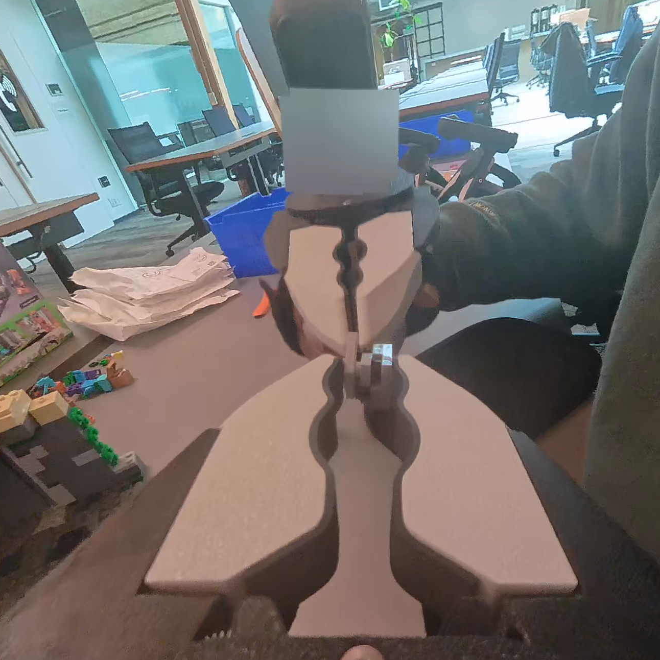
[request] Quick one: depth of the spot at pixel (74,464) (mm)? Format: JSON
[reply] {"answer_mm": 309}
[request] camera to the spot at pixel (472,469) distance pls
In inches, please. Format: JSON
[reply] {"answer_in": 3.1}
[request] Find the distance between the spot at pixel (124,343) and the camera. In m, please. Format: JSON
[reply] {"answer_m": 0.590}
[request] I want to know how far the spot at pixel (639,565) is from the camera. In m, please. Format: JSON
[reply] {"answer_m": 0.056}
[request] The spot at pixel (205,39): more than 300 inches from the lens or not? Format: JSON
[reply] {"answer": false}
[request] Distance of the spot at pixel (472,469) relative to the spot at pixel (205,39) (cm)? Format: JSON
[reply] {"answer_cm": 603.9}
